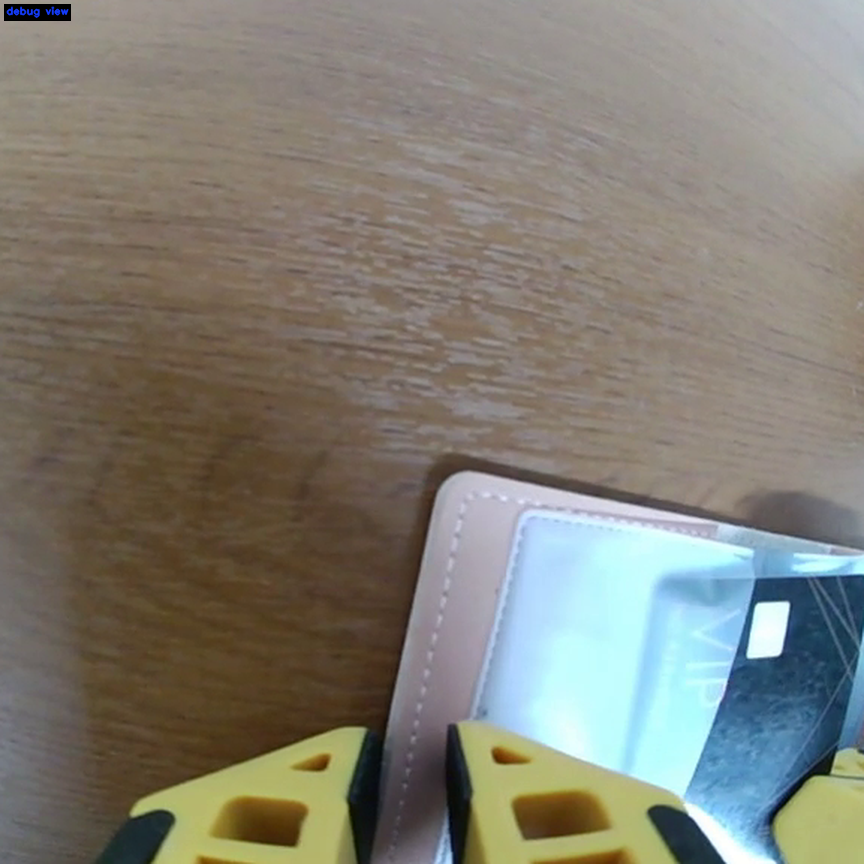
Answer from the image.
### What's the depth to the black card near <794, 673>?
around 10.2cm

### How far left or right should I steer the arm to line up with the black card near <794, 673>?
7.3cm to the right

